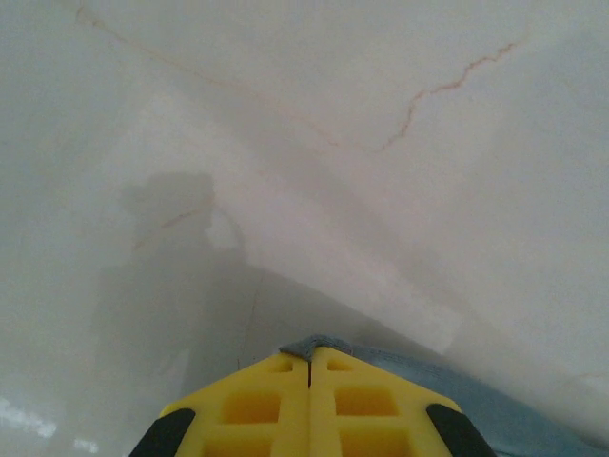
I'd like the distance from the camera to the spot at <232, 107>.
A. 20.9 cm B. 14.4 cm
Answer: B
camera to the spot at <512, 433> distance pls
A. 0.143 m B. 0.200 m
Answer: B
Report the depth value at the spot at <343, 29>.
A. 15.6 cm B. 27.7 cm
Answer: A
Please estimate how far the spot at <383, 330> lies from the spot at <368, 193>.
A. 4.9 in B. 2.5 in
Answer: B
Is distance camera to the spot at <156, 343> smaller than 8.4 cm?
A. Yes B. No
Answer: B
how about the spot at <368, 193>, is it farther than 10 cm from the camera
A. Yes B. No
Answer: A
